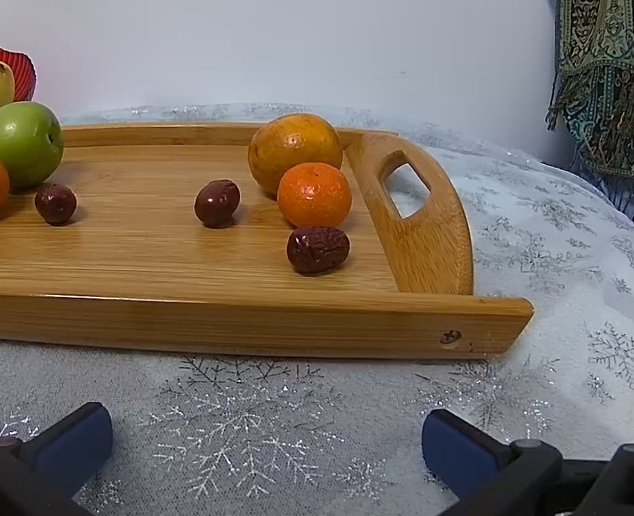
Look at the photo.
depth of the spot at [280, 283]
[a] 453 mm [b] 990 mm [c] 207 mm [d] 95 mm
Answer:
c
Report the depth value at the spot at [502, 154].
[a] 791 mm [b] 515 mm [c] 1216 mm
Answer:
b
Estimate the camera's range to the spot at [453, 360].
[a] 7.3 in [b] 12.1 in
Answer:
a
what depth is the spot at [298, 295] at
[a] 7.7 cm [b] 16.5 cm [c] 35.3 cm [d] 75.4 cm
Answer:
b
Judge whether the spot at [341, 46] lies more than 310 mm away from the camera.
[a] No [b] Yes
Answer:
b
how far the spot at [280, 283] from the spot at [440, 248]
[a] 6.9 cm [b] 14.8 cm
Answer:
a
